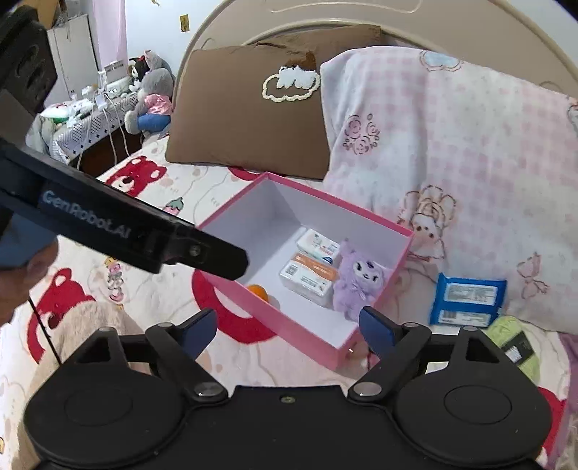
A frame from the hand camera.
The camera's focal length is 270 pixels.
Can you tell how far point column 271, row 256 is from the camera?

49.5 cm

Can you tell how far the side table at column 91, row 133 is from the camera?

99.1 cm

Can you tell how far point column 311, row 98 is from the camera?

48.2 cm

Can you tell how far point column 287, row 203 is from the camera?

51.1 cm

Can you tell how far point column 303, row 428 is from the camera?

4.6 cm

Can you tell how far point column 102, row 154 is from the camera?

108.4 cm

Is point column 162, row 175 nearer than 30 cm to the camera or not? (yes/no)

No

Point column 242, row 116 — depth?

59.4 cm

